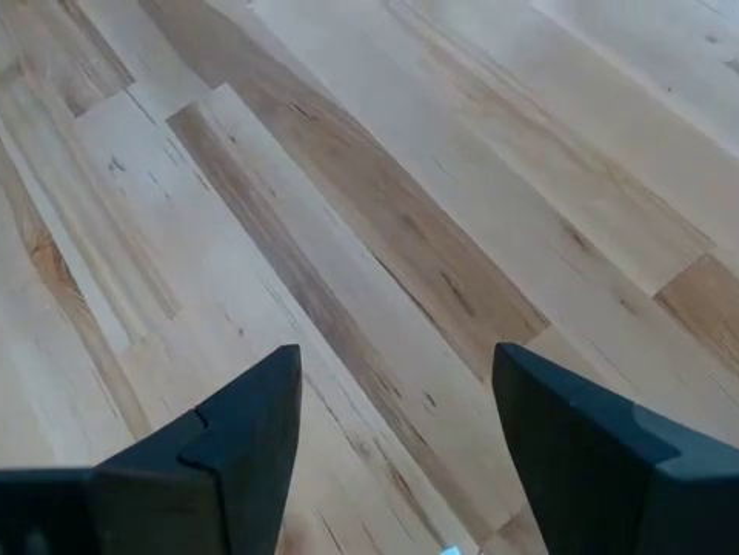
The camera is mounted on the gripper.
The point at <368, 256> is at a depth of 25.2 cm.
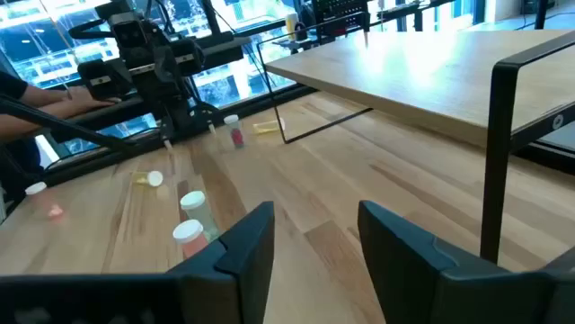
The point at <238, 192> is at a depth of 43.2 cm.
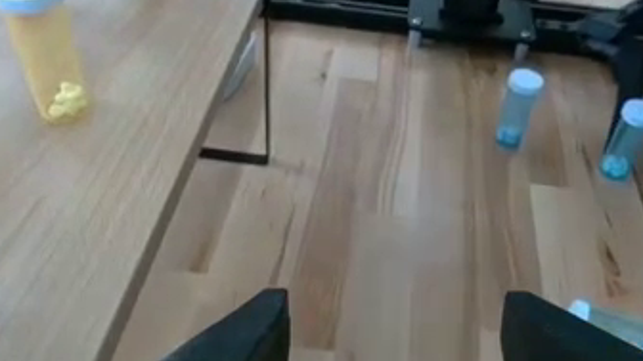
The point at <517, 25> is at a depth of 61.4 cm.
